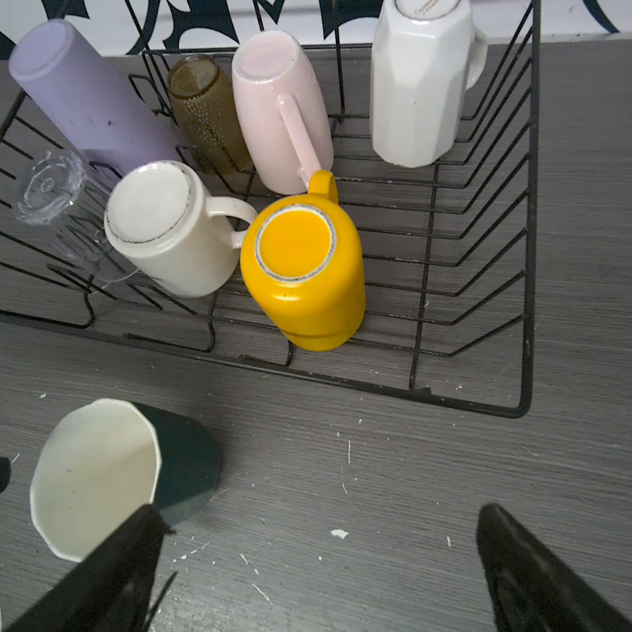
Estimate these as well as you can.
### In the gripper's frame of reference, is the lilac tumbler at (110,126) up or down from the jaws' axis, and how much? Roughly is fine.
Up by 9 centimetres

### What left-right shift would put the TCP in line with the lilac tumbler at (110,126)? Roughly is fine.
Left by 18 centimetres

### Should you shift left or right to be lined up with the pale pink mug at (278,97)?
Left

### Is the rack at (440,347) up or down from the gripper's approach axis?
Down

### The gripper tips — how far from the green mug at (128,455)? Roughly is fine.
23 centimetres

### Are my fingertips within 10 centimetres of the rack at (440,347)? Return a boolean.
False

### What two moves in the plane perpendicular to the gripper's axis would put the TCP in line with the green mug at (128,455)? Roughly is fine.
Left by 14 centimetres / down by 12 centimetres

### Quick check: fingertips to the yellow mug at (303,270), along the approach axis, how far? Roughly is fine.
14 centimetres

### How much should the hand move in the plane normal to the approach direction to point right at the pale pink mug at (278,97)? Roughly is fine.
Left by 3 centimetres / up by 11 centimetres

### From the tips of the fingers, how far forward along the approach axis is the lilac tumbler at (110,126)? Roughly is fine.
29 centimetres

